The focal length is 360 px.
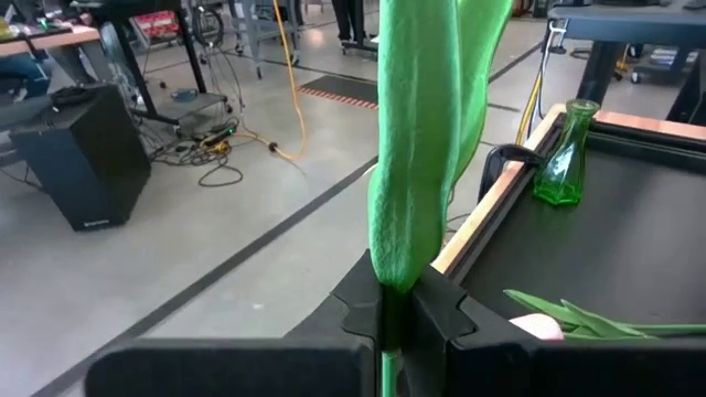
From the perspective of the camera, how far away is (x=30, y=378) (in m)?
1.19

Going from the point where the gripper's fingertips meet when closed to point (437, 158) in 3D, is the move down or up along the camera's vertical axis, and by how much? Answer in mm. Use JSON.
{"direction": "up", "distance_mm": 29}

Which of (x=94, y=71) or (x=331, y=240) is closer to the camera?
(x=331, y=240)

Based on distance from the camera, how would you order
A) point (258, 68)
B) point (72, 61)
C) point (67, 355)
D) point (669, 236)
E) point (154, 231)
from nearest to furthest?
point (669, 236)
point (67, 355)
point (154, 231)
point (72, 61)
point (258, 68)

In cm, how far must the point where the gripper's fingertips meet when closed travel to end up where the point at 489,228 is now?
34.9

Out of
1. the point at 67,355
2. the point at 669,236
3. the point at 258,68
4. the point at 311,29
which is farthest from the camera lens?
the point at 311,29

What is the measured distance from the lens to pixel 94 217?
1775 mm

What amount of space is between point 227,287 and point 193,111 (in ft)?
5.83

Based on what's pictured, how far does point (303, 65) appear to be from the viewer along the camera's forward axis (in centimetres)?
392.7

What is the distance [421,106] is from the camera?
0.252ft

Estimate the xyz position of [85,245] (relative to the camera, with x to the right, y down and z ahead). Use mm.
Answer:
(-1318, 212, 1720)

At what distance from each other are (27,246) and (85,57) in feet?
3.65

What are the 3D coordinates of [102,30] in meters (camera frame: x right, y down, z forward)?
(-1.798, -1.213, 2.497)

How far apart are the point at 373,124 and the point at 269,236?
4.299 ft

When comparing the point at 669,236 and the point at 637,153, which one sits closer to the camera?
the point at 669,236

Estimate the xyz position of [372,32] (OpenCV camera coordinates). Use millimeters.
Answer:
(194, -2044, 4294)

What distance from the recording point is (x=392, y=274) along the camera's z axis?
85 mm

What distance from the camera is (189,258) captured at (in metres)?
1.62

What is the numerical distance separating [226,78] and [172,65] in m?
0.77

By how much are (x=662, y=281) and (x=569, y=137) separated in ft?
0.61

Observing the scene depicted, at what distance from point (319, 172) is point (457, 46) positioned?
208.9cm

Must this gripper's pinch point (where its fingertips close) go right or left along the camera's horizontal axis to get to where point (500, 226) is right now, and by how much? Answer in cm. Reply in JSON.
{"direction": "right", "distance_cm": 16.9}

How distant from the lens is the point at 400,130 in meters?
0.08

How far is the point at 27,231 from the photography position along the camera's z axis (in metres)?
1.83

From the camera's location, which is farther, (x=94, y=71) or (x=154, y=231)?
(x=94, y=71)

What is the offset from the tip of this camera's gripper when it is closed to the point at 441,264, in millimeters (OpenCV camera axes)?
(83, 48, 277)

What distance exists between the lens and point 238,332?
129.5 cm
